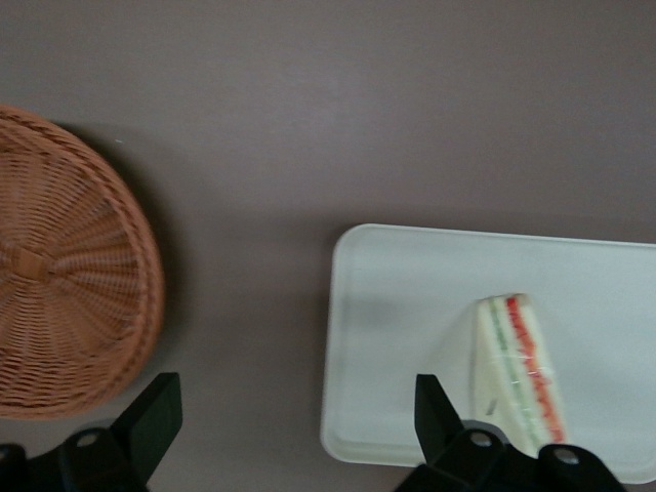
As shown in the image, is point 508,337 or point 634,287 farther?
point 634,287

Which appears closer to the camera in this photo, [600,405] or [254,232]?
[254,232]

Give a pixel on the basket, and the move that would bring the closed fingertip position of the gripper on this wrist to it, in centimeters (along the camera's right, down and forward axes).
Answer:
(62, 288), offset (-25.6, -1.5, 23.0)

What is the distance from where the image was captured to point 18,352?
41.2cm

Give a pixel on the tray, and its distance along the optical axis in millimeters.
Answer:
(410, 309), 403 millimeters

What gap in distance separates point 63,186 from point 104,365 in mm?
180

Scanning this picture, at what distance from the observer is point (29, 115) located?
0.316 metres

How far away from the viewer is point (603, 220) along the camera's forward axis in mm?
378

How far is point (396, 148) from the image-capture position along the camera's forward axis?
0.370m

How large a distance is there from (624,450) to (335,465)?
1.034 feet

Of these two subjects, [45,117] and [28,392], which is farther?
[28,392]

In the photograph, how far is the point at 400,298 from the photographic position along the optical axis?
40.1 cm

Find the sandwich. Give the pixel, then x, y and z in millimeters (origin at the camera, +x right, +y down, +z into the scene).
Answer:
(518, 374), at (163, 107, 345)

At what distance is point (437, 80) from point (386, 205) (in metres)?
0.120

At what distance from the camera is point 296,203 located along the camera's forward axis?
1.260 feet

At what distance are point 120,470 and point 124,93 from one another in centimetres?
36.9

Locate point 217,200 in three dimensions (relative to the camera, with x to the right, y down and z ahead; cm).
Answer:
(-10.9, -4.9, 38.5)

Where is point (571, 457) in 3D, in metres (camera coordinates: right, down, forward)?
(0.056, 0.048, 0.093)

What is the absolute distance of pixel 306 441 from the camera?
442mm

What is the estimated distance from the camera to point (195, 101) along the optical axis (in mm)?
365
